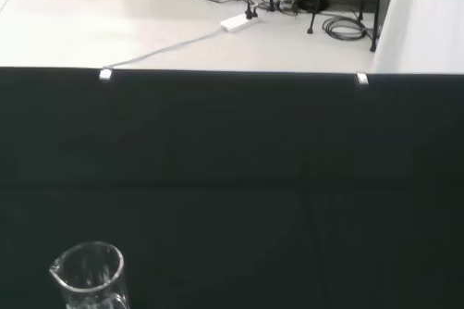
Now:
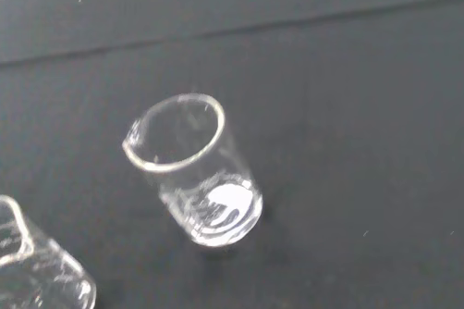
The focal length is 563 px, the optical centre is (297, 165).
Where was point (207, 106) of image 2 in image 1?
[109, 251]
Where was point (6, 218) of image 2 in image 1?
out of view
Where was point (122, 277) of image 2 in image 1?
out of view
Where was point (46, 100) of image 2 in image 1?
out of view
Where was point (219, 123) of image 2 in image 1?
[119, 264]
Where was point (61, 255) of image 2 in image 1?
out of view
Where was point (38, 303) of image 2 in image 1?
out of view
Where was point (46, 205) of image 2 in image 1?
out of view
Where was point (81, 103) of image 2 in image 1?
out of view
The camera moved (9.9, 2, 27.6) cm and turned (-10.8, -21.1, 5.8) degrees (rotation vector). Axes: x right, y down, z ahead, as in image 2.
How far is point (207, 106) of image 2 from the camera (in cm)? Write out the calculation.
Match in image 1: (109, 251)
Lens distortion: small
Without the rotation = (109, 251) rotated by (10.8, 21.1, -5.8) degrees = (328, 149)
Shift in x = 328 - 207 = 121 px
Pixels from centre = 328 - 297 = 31 px
Depth = (focal length · move right - pixels from centre · move ahead) / shift = (563 · 9.9 - 31 · 27.6) / 121 = (5573.7 - 855.6) / 121 = 4718.1 / 121 = 39.0 cm
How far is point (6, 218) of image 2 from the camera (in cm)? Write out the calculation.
Match in image 1: out of view, so can't triangulate
Depth ≈ 37.4 cm
